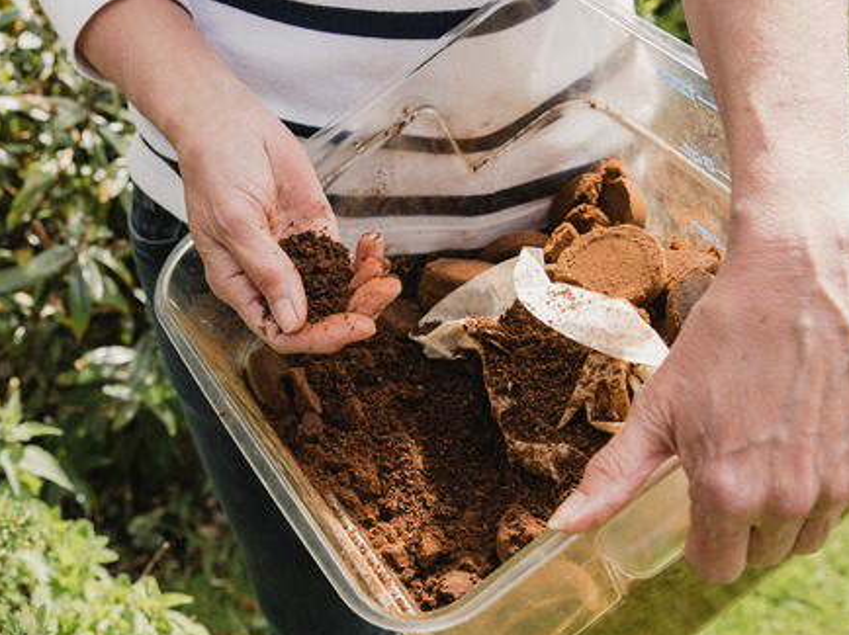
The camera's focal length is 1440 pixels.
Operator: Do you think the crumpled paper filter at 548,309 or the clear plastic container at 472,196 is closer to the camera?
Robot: crumpled paper filter
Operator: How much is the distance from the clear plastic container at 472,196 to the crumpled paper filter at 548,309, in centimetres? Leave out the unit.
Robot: 12.3
